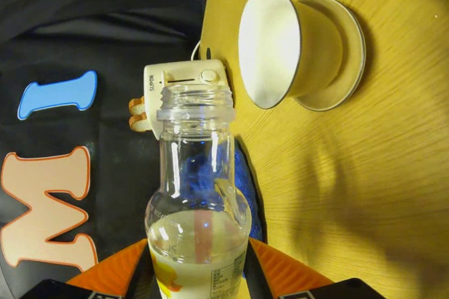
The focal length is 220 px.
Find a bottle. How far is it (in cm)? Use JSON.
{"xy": [198, 216], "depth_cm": 10.0}
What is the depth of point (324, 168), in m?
0.16
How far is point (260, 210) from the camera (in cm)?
27.8
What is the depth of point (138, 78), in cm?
56.5
